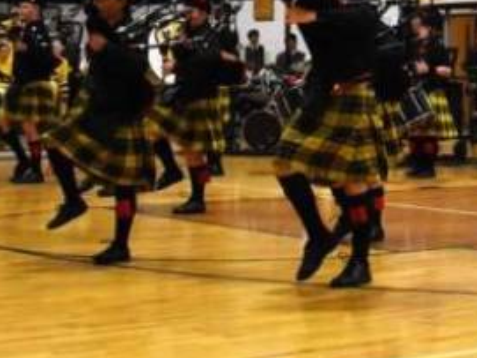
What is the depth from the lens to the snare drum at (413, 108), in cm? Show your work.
Edges: (416, 86), (416, 124)
True size across the line of sight ≈ 26.6 cm
Size in the image = 124 − 86 = 38 px
Focal length ≈ 1410 px
Depth = focal length × true size / size in the image = 1410 × 26.6 / 38 = 987.0 cm
